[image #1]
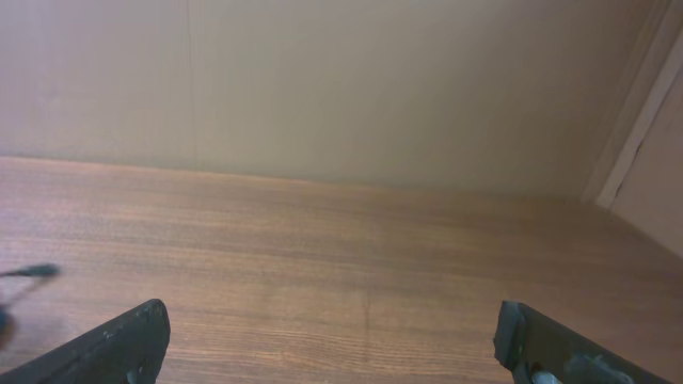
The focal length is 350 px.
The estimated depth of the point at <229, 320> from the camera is 325 millimeters.
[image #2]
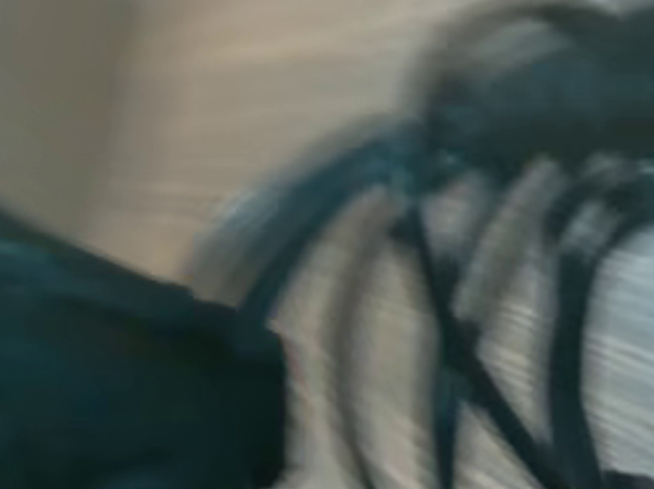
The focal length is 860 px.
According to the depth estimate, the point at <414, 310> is 284 millimeters from the camera.
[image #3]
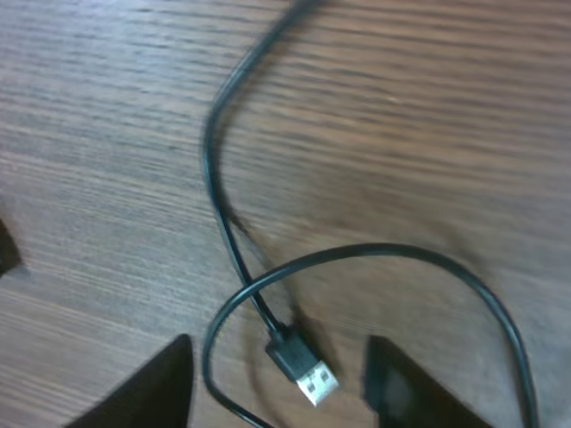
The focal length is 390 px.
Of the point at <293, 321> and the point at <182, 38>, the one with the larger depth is the point at <293, 321>.
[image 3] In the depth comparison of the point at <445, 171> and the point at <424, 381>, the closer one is the point at <424, 381>.
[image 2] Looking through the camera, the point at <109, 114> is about 923 millimeters away.
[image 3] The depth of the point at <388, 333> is 128 millimeters.
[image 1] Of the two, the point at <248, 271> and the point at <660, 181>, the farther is the point at <660, 181>.
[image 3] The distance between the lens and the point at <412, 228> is 115 millimeters.
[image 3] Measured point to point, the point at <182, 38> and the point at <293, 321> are 98 millimeters apart.
